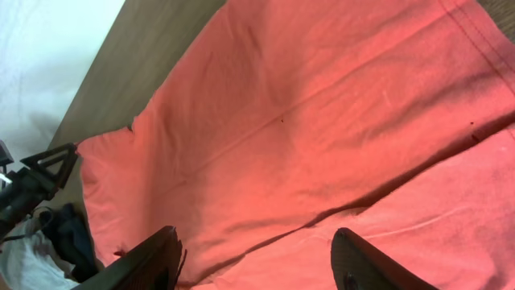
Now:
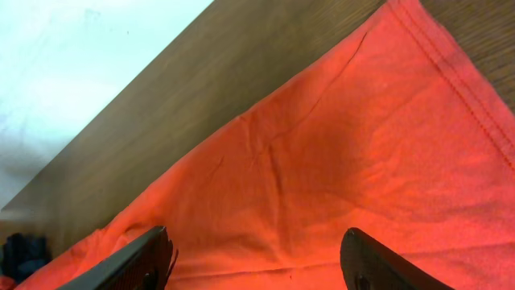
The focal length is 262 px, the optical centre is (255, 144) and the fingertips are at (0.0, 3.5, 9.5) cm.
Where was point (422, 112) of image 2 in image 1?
out of view
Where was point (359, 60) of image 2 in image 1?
out of view
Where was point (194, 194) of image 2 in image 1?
[193, 89]
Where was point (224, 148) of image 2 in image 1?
[211, 42]
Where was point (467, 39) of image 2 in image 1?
out of view
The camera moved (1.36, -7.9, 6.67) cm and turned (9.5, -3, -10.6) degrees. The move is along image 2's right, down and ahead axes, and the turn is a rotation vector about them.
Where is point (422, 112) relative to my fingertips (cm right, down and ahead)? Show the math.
Match in image 1: out of view, so can't triangulate
Estimated depth ≈ 16.8 cm
Right of the camera ≈ 10.9 cm
Down from the camera ≈ -2.1 cm
From the fingertips = (right, down, depth) − fingertips = (10.9, -2.1, 16.8) − (0.0, 3.5, 9.5) = (10.9, -5.6, 7.3) cm
Is that point where the fingertips would close? no
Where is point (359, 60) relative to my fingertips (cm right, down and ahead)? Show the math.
Match in image 1: out of view, so can't triangulate
Estimated depth ≈ 19.9 cm
Right of the camera = (x − centre x) × depth ÷ focal length = (359 − 255) × 19.9 ÷ 262 = 7.9 cm
Down from the camera = (y − centre y) × depth ÷ focal length = (60 − 144) × 19.9 ÷ 262 = -6.4 cm
From the fingertips = (right, down, depth) − fingertips = (7.9, -6.4, 19.9) − (0.0, 3.5, 9.5) = (7.9, -9.9, 10.4) cm
Is that point where the fingertips would close? no
